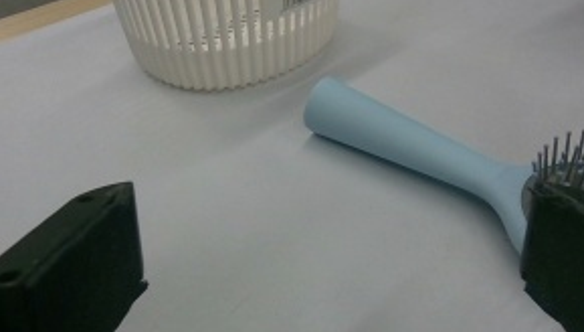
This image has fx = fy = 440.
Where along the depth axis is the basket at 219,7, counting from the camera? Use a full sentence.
The distance from the camera to the basket at 219,7 is 232 mm.
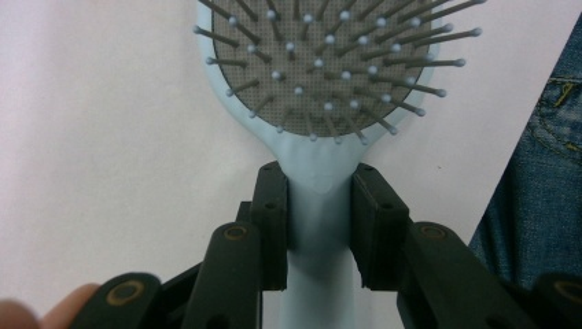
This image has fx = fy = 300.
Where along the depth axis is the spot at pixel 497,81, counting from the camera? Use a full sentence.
The distance from the camera to the spot at pixel 497,81 is 104 mm.
